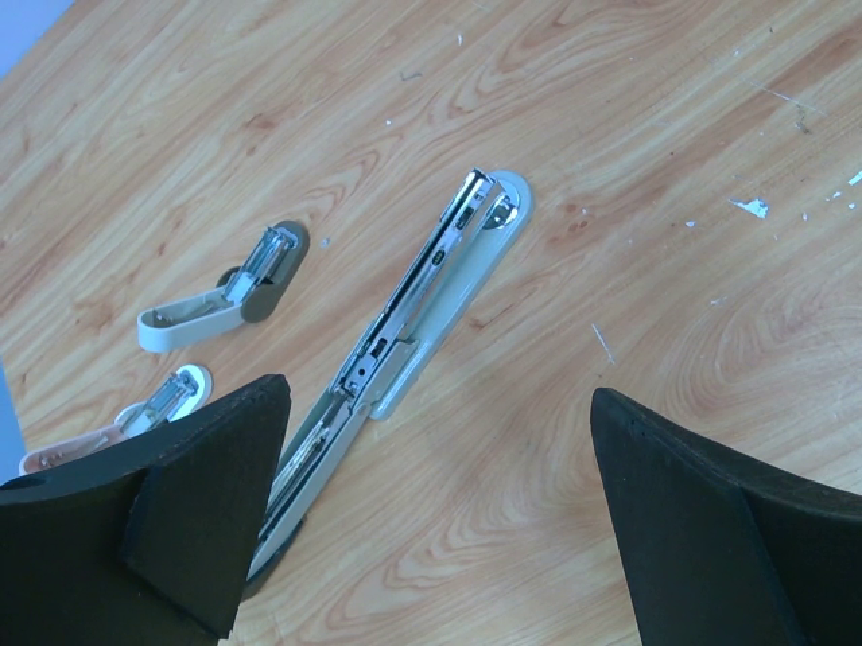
jaw tips to the stapler seen at (420, 299) forward along the gripper's pointing direction: 4.0 in.
the stapler seen at (420, 299) left or right of hand: Left.
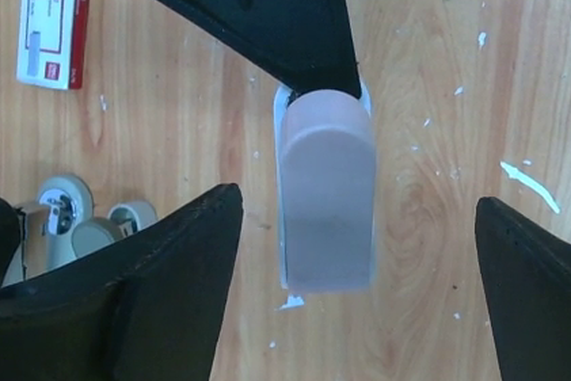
jaw tips to the staples forward along the gripper's pointing direction: 6.2 in.
the staples left or right of hand: Left.
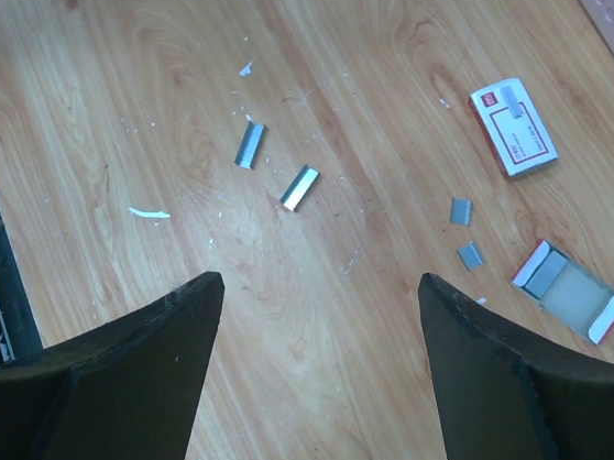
jaw tips to the opened box tray seen at (569, 292) forward along the gripper's pointing direction: 3.0 in.
the red label seen at (490, 99) left or right of hand: Right.
